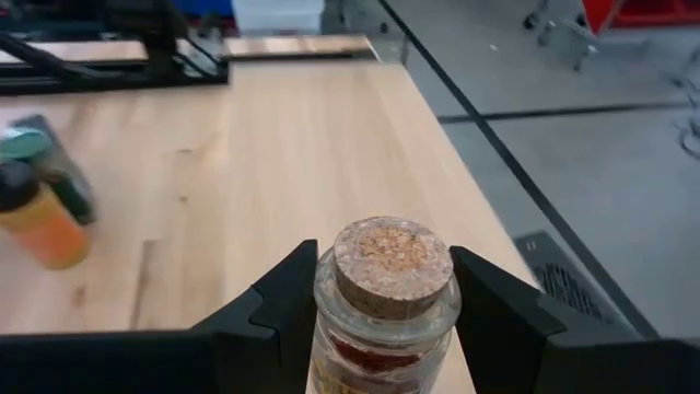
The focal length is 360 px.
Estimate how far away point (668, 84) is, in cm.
255.5
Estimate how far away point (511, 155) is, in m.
1.827
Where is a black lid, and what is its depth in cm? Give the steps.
Location: (18, 178)
Edge pixels: (19, 162), (19, 207)
Span in the image = 207 − 162 = 45 px
Actual span ≈ 4.1 cm
Depth = focal length × actual span / span in the image = 360 × 4.1 / 45 = 32.8 cm
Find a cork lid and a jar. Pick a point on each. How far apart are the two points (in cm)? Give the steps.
Cork lid: pixel (392, 256), depth ≈ 8.7 cm
Jar: pixel (380, 339), depth ≈ 7.9 cm
Gap in the image plane ≈ 1.8 cm
Depth gap = 8.7 − 7.9 = 0.8 cm
Straight-line distance = √(gap in the image plane² + depth gap²) = √(1.8² + 0.8²) = 2.0 cm
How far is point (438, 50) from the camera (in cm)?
260.2
